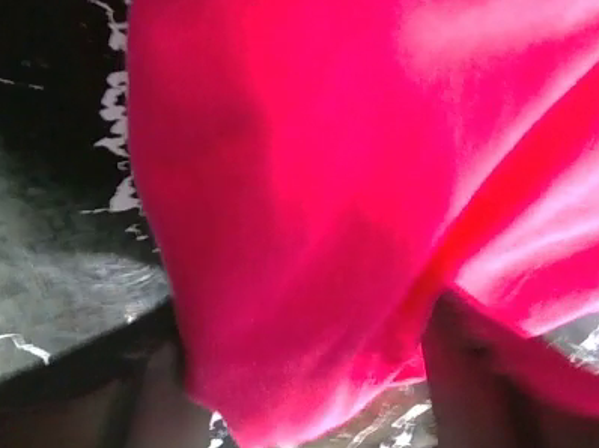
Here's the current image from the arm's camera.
Q: Please estimate how far the pink cloth at x=492, y=66 lies ahead of the gripper tips along its pointing axis. Give it in cm. Just the number.
A: 0.7
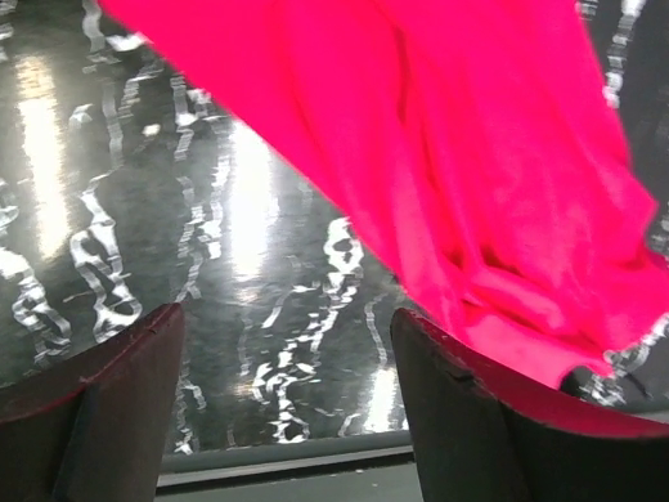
Q: Please estimate how far the pink cloth at x=423, y=77 lies ahead of the gripper tips along its pointing axis. Give it in cm. Just the number.
A: 19.1
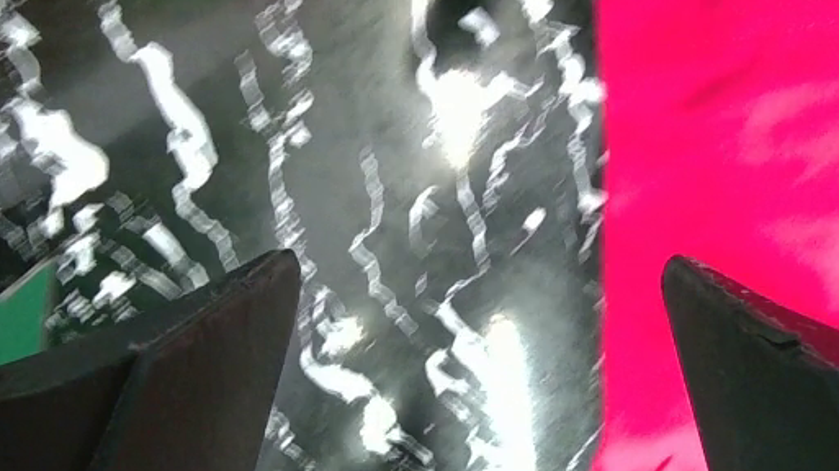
Q: Please estimate how far the pink cloth at x=808, y=115 lies ahead of the gripper tips along its pointing axis. Give it in cm. Just the number.
A: 3.6
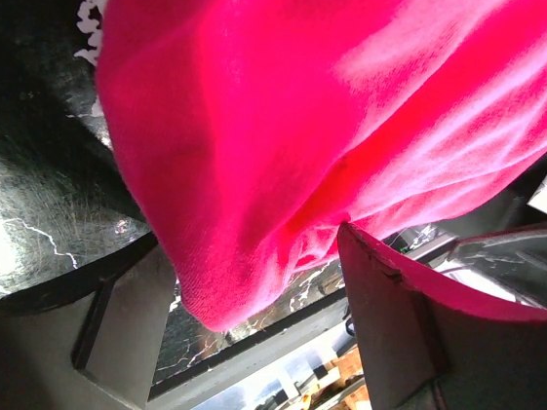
Q: Please estimate how far the pink cloth at x=294, y=89 lies ahead of the gripper tips along its pointing axis. Give it in cm. Just the number.
A: 0.6
